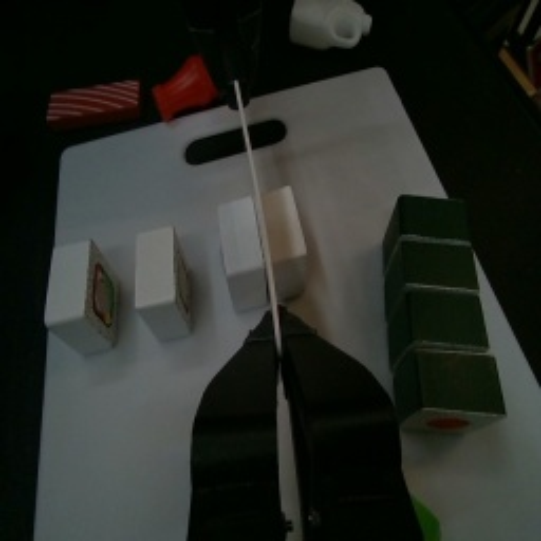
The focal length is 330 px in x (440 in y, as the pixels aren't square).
Is it the case that the dark green sushi roll seen at (446, 318) lies farther from the camera than the white cutting board seen at (358, 148)?
Answer: nope
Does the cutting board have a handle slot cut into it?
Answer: Yes, the cutting board has an elongated handle slot near its far edge.
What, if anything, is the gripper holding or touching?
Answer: A knife-like tool with a thin blade
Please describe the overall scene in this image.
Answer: A dimly lit white cutting board lies on a dark surface, with several white blocks across its middle and a row of dark green blocks along its right side. A dark gripper extends over the board with a thin, pale blade running between its jaws. Beyond the board are a red piece with white stripes, another red object, and a white jug-shaped item.
Please verify whether the lens is less than 350 millimeters from the spot at (520, 157).
Answer: yep
Between the white sushi block seen at (290, 254) and the dark green sushi roll seen at (446, 318), what's the distance? Report lengths in mm. Digits only.
Answer: 78
Camera distance of the white sushi block seen at (290, 254)? Report lengths in mm. Digits only.
Answer: 171
